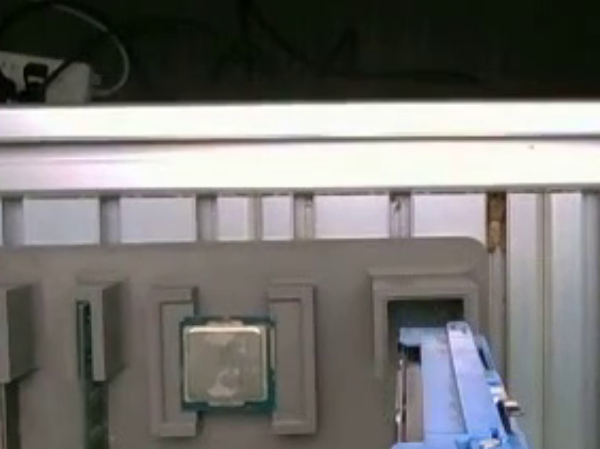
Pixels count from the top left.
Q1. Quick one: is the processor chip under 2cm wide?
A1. No.

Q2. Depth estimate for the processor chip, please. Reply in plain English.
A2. It's about 32.7cm away.

